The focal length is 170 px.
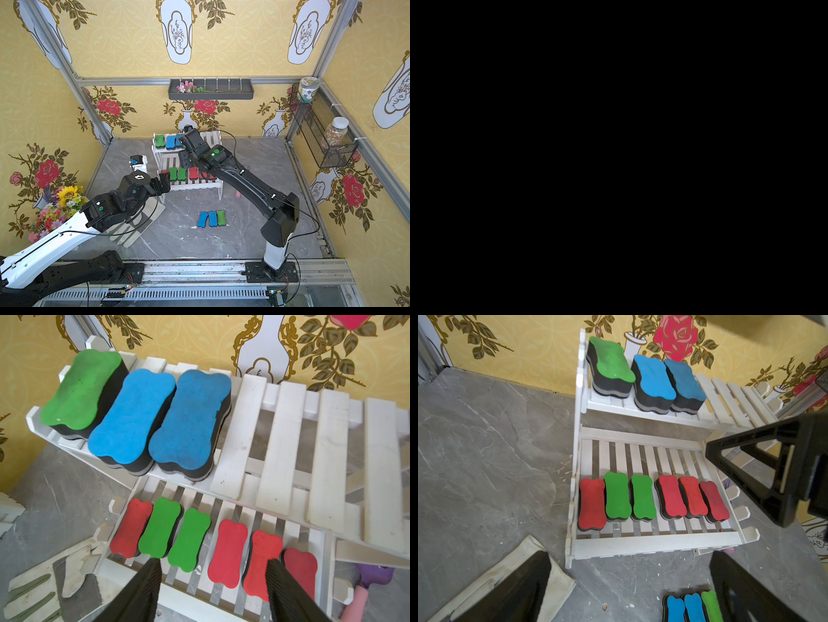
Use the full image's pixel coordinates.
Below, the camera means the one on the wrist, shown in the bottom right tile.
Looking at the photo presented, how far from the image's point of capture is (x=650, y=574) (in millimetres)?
360

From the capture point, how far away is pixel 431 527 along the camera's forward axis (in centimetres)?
30.8

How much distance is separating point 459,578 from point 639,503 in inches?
12.29

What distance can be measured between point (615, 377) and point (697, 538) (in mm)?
248

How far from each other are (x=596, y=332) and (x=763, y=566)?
0.72 m

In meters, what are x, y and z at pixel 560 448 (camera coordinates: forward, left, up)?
(0.456, 0.164, 0.049)

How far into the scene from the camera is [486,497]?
0.35 metres

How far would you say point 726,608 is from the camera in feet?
0.27

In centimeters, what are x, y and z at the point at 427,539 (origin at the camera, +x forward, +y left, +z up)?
(29.9, 32.8, -11.2)

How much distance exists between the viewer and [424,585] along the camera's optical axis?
0.895ft

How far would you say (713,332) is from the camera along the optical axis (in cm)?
45.7

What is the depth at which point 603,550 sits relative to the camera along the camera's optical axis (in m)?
0.23

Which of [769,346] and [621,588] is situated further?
[769,346]

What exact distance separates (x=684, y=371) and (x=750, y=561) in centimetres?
48.1

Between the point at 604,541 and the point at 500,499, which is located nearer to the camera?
the point at 604,541

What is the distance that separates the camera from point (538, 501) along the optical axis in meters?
0.38

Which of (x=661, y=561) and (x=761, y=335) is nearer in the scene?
(x=661, y=561)

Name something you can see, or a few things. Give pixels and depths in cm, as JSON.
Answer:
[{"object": "white slatted shelf", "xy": [657, 543], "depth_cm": 25.0}]
